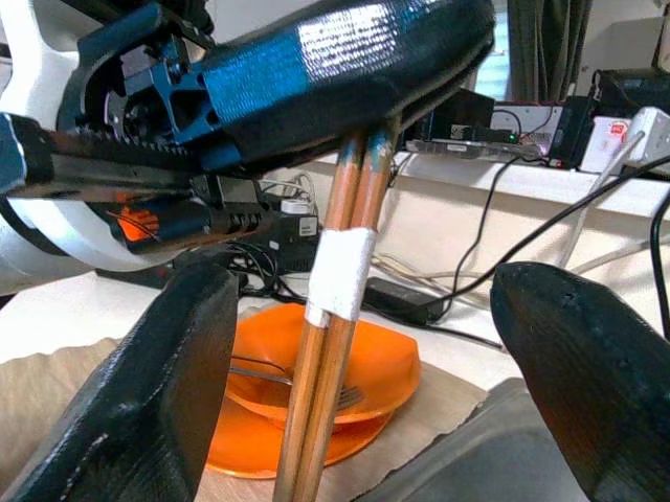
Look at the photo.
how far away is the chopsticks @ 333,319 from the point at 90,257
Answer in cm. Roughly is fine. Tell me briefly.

They're about 7 centimeters apart.

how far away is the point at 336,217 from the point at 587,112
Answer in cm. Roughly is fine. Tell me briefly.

They're about 54 centimeters apart.

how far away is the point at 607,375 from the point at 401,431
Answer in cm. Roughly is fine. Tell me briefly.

They're about 34 centimeters apart.

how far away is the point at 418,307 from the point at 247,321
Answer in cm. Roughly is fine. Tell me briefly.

They're about 26 centimeters apart.

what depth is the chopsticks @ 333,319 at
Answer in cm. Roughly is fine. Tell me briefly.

Depth: 12 centimeters.

